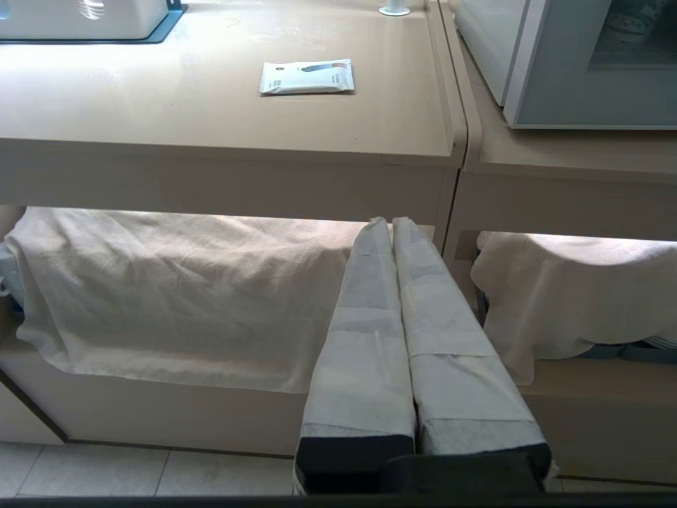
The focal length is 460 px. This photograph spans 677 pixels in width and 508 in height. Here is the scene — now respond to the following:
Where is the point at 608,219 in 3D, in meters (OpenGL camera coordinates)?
(0.313, 0.040, -0.524)

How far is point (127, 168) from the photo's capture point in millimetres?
537

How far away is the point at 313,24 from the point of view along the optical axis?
80.0 cm

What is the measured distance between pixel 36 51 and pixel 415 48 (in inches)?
22.72

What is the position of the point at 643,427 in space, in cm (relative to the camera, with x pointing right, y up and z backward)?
(59.9, -34.0, -87.7)

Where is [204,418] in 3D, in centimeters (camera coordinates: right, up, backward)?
(-29.2, -35.8, -100.7)

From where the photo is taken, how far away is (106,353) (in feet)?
2.943

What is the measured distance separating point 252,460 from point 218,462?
0.086m

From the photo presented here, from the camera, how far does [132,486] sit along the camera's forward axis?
43.77 inches

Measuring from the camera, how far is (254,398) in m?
0.920

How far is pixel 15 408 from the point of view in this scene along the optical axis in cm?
101.7

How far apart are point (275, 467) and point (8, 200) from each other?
0.846 metres

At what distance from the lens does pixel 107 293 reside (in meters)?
0.877

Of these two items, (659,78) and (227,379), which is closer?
(659,78)

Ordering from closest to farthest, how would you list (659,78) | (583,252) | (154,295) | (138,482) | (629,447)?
(659,78), (583,252), (154,295), (629,447), (138,482)

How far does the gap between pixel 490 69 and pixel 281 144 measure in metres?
0.288

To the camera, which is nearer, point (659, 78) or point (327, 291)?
point (659, 78)

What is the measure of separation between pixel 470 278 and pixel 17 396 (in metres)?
0.979

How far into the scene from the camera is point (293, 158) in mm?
508

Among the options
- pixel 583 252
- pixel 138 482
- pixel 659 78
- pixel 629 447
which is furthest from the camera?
pixel 138 482

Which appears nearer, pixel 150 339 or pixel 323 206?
pixel 323 206

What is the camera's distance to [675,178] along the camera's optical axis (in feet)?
1.567

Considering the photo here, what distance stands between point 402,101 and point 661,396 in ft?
2.388
